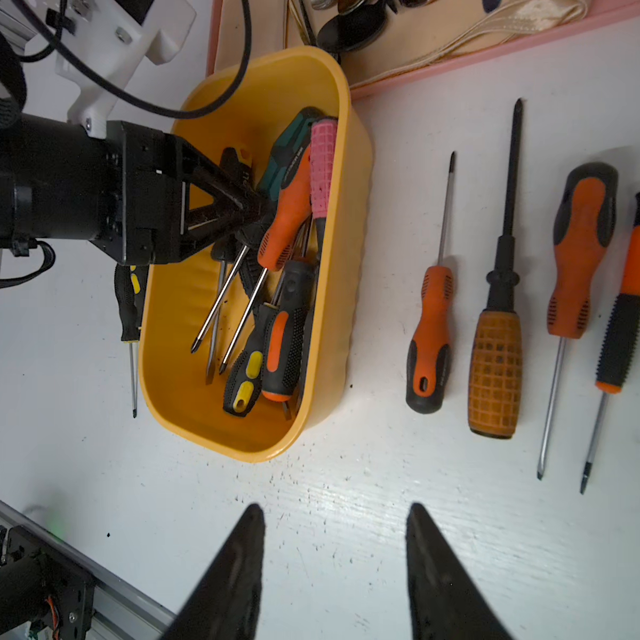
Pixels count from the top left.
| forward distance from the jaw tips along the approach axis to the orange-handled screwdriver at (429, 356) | 0.116 meters |
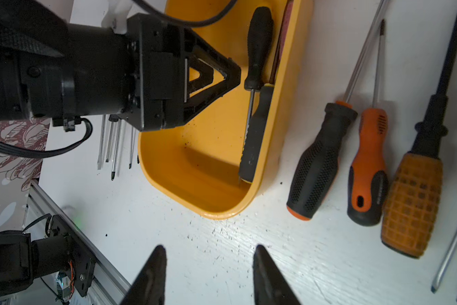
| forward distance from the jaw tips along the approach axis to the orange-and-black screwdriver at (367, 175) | 0.076 meters |
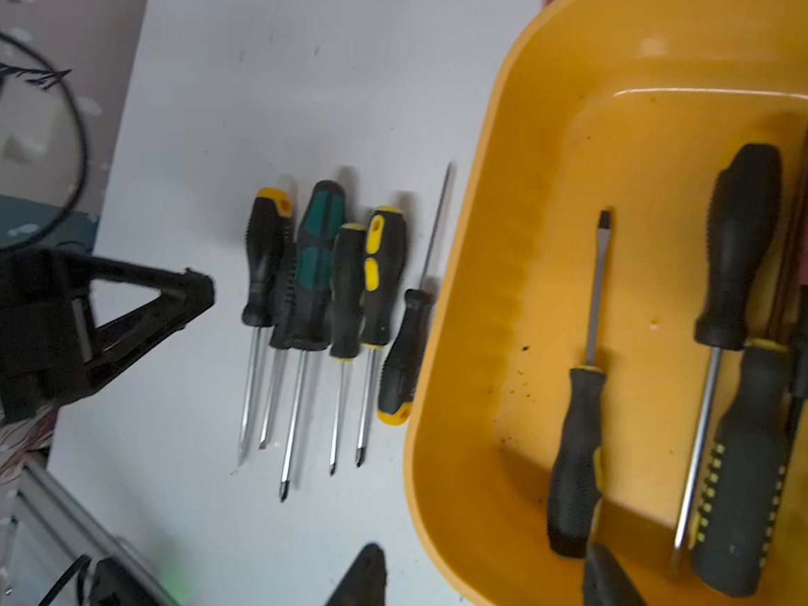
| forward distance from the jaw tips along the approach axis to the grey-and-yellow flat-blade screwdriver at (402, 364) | 0.165 meters |
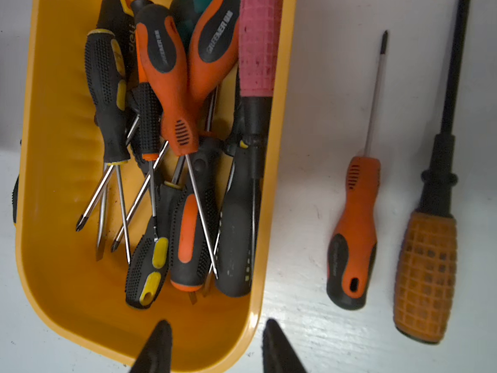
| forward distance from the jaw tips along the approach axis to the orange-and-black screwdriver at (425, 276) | 0.051 meters |
